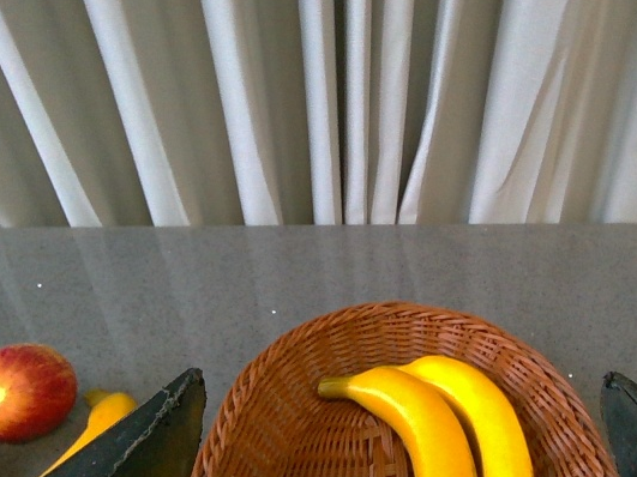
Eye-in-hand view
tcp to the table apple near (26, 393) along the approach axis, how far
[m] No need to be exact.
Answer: 0.18 metres more.
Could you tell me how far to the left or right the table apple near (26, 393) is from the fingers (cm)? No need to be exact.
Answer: My estimate is 26 centimetres left.
